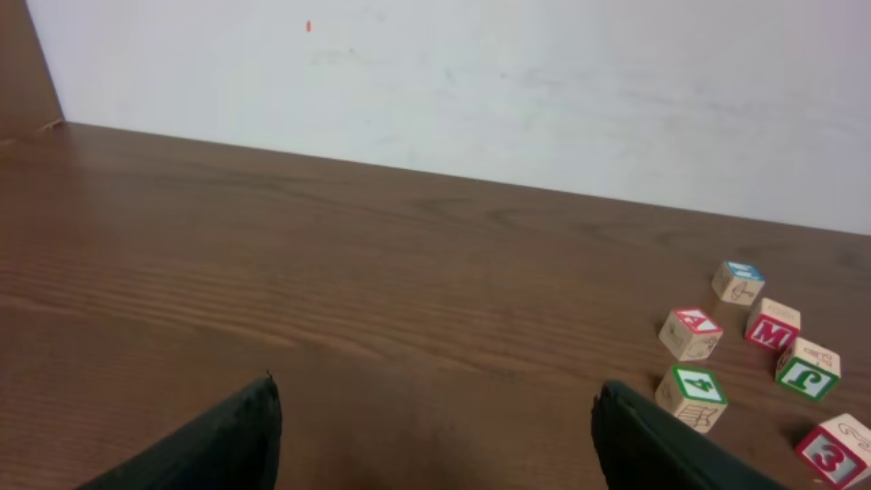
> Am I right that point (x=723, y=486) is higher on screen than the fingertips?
no
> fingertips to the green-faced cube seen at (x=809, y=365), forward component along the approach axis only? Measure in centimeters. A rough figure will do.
19cm
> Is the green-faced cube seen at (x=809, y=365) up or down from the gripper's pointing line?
down
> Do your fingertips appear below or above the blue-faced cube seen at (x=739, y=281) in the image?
below
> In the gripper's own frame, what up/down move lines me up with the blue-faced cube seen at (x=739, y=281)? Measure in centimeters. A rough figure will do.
14cm down
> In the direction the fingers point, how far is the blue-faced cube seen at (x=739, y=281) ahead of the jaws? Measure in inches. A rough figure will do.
11in
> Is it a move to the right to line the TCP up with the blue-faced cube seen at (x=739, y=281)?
yes
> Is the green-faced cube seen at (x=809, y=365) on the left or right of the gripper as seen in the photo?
right
